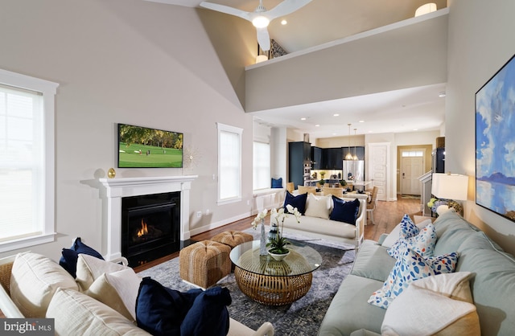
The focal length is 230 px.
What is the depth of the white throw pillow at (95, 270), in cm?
142.5
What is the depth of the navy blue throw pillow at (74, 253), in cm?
160.2
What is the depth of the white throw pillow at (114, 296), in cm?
123.0
